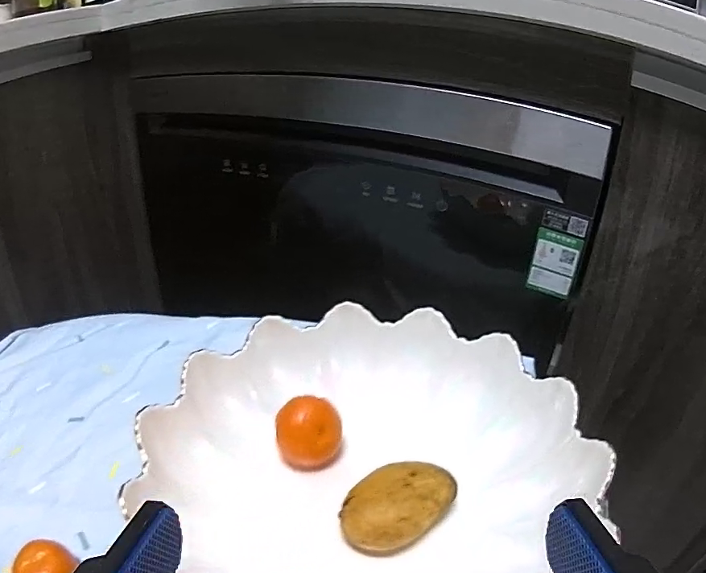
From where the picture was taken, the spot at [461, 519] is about 283 millimetres away.
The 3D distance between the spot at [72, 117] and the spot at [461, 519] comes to 658 millimetres.
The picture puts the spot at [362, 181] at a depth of 509 millimetres.
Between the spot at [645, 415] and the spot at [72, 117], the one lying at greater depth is the spot at [72, 117].
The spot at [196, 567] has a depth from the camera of 224 millimetres.
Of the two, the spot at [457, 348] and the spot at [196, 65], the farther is the spot at [196, 65].
